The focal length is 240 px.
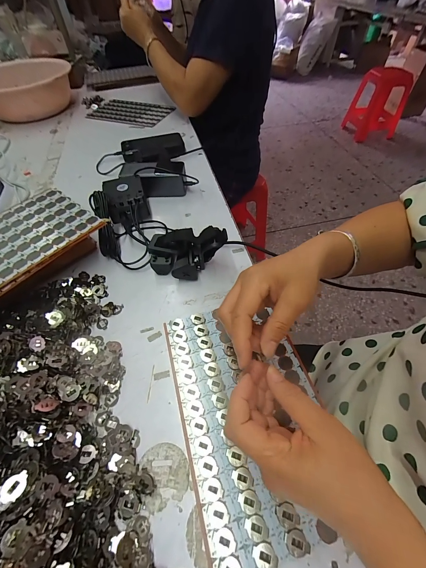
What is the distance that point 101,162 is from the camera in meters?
0.607

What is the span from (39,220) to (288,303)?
385 mm

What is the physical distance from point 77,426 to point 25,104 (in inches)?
40.07

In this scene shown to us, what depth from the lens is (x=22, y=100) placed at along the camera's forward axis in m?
0.775

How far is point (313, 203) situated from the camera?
5.395 ft

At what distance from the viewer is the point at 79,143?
2.264 ft

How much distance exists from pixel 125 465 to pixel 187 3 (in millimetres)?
2166

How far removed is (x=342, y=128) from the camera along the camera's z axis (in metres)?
2.243

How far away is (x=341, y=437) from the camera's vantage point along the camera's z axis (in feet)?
0.587

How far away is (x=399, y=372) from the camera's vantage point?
24.7 centimetres

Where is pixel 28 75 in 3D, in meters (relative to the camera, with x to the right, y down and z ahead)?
(-0.672, -0.760, 0.879)

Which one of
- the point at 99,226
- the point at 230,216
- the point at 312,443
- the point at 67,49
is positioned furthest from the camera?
the point at 67,49

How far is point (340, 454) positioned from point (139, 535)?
195mm

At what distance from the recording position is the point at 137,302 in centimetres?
36.6

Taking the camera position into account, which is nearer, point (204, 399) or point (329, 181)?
point (204, 399)

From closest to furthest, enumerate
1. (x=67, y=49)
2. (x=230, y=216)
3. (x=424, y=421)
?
(x=424, y=421)
(x=230, y=216)
(x=67, y=49)

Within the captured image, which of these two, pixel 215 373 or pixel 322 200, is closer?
pixel 215 373

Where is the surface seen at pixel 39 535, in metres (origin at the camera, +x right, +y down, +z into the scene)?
(-0.141, 0.203, 0.196)

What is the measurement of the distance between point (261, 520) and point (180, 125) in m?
0.874

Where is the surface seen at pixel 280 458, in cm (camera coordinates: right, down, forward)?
(4.7, 12.2, 16.9)

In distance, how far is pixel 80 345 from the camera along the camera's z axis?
313 mm

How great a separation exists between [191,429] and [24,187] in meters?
0.645

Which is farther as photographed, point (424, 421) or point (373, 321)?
point (373, 321)
